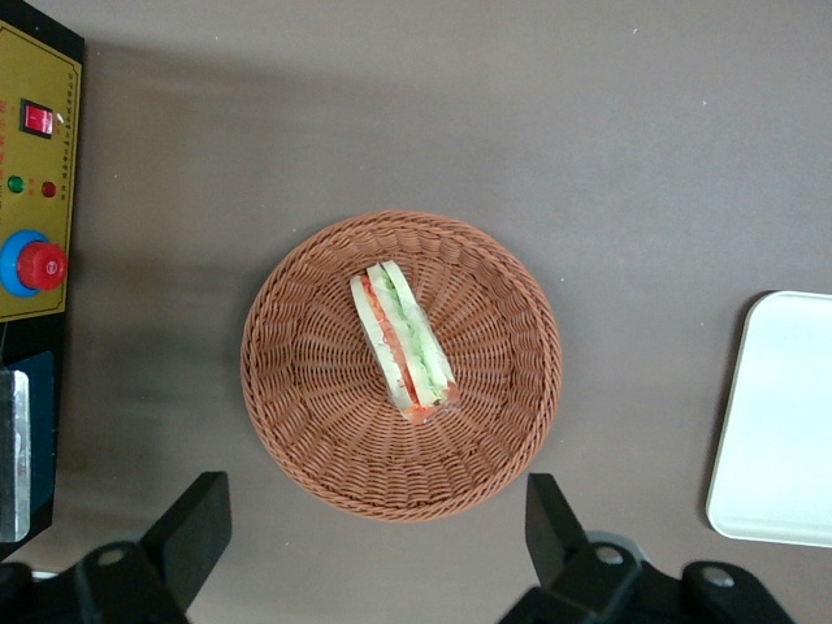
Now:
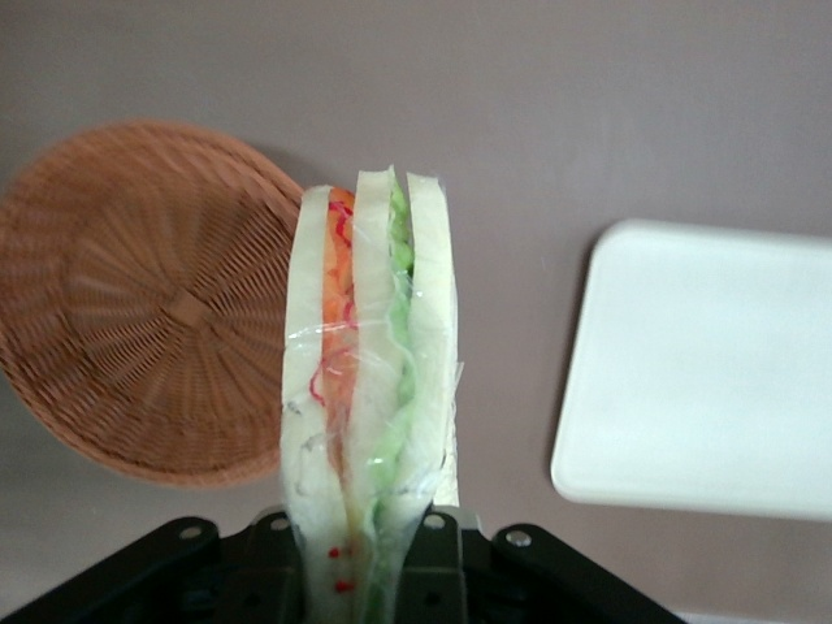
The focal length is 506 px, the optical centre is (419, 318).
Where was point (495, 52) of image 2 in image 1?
[668, 152]
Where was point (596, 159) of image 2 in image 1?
[751, 237]
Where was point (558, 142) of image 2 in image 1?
[718, 224]
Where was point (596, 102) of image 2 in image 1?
[751, 191]
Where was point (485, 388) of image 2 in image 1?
[647, 435]
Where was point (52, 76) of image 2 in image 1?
[306, 173]
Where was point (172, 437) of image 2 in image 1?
[373, 476]
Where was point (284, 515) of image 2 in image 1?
on the gripper
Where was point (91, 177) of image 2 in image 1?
[339, 254]
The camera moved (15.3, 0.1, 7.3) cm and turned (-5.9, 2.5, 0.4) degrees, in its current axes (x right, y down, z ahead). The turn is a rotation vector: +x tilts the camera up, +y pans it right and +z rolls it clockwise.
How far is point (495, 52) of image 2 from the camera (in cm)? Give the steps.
Match in image 1: (668, 152)
Lens distortion: small
Without the rotation = (668, 152) rotated by (5.9, -2.5, -0.4) degrees = (649, 94)
Disparity in x = 649 - 495 = 154 px
Pixels from centre = 649 - 419 = 230 px
Depth = (focal length * move right - pixels from centre * move ahead) / disparity = (506 * 15.3 - 230 * 7.3) / 154 = (7741.8 - 1679) / 154 = 6062.8 / 154 = 39.4 cm
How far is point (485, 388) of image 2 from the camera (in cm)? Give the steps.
Match in image 1: (647, 435)
Lens distortion: small
Without the rotation = (647, 435) rotated by (5.9, -2.5, -0.4) degrees = (618, 378)
Disparity in x = 618 - 485 = 133 px
Pixels from centre = 618 - 419 = 199 px
Depth = (focal length * move right - pixels from centre * move ahead) / disparity = (506 * 15.3 - 199 * 7.3) / 133 = (7741.8 - 1452.7) / 133 = 6289.1 / 133 = 47.3 cm
